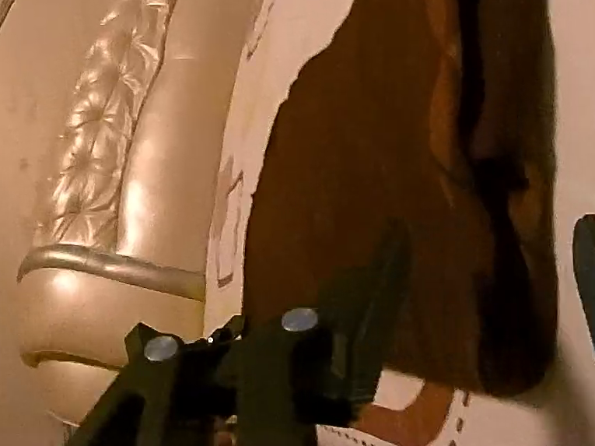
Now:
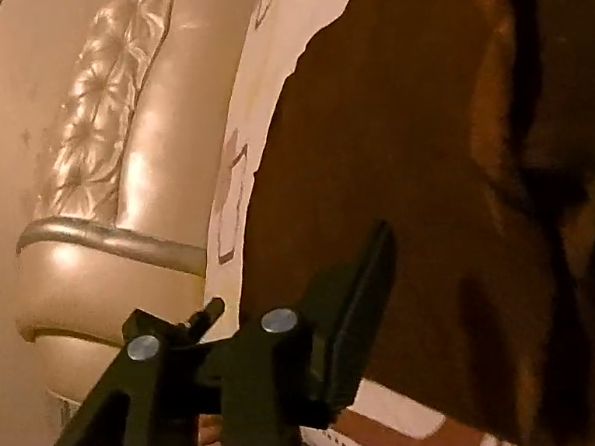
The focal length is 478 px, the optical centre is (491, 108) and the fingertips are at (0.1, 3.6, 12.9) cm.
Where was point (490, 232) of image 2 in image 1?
[446, 213]
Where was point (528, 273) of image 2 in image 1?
[476, 241]
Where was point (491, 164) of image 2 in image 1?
[445, 158]
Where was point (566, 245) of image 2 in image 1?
[514, 221]
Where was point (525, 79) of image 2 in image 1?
[470, 90]
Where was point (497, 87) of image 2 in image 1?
[448, 97]
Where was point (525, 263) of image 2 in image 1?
[473, 233]
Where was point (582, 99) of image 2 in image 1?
[518, 104]
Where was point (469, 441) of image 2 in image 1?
[442, 402]
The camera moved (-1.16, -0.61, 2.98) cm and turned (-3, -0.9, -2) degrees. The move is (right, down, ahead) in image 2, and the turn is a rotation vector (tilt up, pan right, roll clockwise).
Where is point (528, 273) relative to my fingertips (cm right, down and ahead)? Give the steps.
Same point in image 1: (476, 241)
Lens distortion: small
Without the rotation = (476, 241) rotated by (3, 0.9, 2) degrees = (480, 214)
Shift in y = 214 − 273 = -59 px
Pixels from centre = 214 − 108 = 106 px
Depth = (focal length × move down − pixels from centre × move ahead) ÷ shift = (478 × (-0.61) − 106 × 2.98) ÷ (-59) = (-291.58 − 315.88) ÷ (-59) = -607.46 ÷ (-59) = 10.3 cm
Right of the camera = (x − centre x) × depth ÷ focal length = (528 − 491) × 10.3 ÷ 478 = 0.8 cm
Down from the camera = (y − centre y) × depth ÷ focal length = (273 − 108) × 10.3 ÷ 478 = 3.6 cm
From the fingertips = (right, down, depth) − fingertips = (0.8, 3.6, 10.3) − (0.1, 3.6, 12.9) = (0.7, 0.0, -2.6) cm
Between the fingers? maybe
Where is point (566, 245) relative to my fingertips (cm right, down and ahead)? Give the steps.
Same point in image 1: (514, 221)
Lens distortion: small
Without the rotation = (514, 221) rotated by (3, 0.9, 2) degrees = (518, 196)
Shift in y = 196 − 245 = -49 px
Pixels from centre = 196 − 108 = 88 px
Depth = (focal length × move down − pixels from centre × move ahead) ÷ shift = (478 × (-0.61) − 88 × 2.98) ÷ (-49) = (-291.58 − 262.24) ÷ (-49) = -553.82 ÷ (-49) = 11.3 cm
Right of the camera ≈ 1.8 cm
Down from the camera ≈ 3.4 cm
From the fingertips = (right, down, depth) − fingertips = (1.8, 3.4, 11.3) − (0.1, 3.6, 12.9) = (1.7, -0.2, -1.6) cm
Between the fingers? yes
